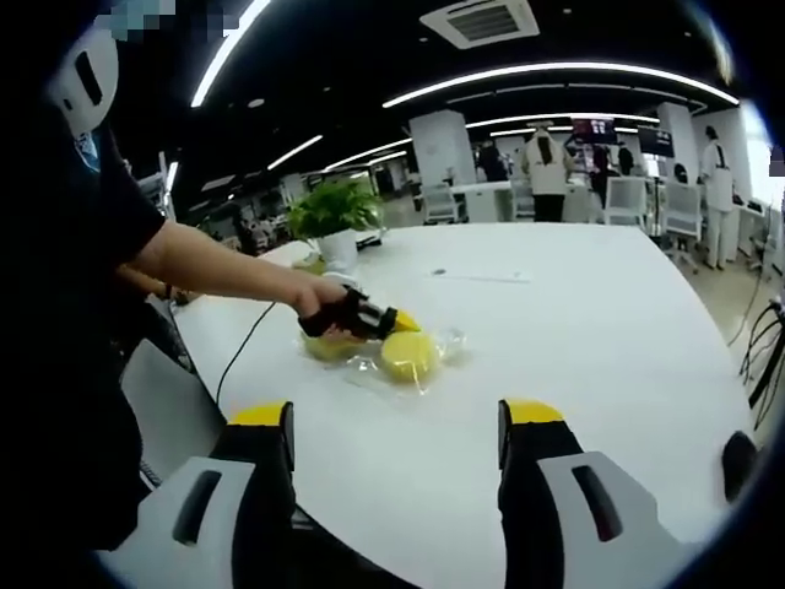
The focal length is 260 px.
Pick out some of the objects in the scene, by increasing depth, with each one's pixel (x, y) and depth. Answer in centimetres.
1. clear plastic bag: [404, 363]; 33.6 cm
2. yellow round object: [410, 356]; 34.2 cm
3. yellow round object: [325, 350]; 43.4 cm
4. green potted plant: [331, 215]; 87.3 cm
5. yellow round object: [314, 265]; 88.6 cm
6. white office chair: [582, 205]; 227.2 cm
7. white office chair: [523, 199]; 268.9 cm
8. white office chair: [439, 204]; 352.0 cm

